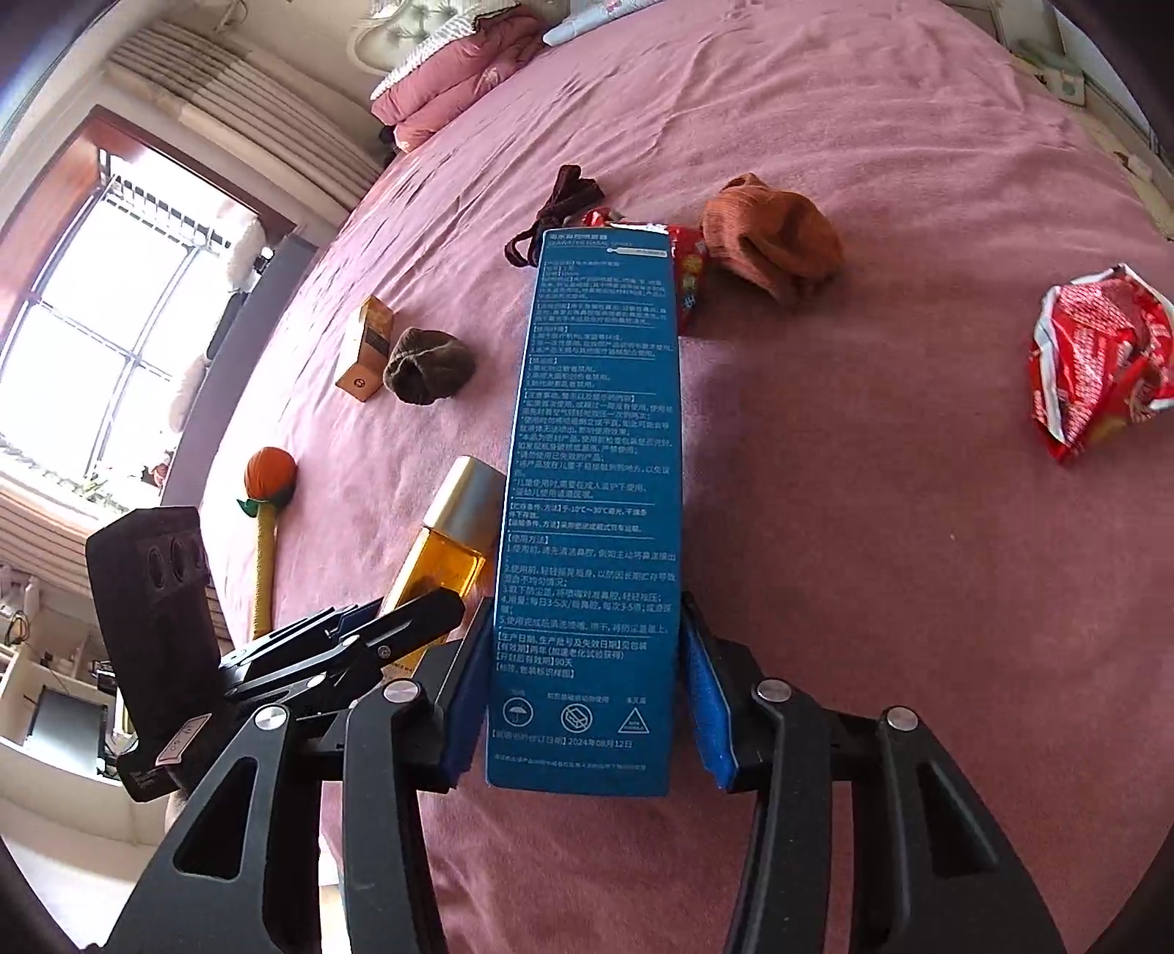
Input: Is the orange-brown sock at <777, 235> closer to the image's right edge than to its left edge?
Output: Yes
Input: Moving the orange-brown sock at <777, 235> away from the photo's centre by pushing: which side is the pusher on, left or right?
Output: Left
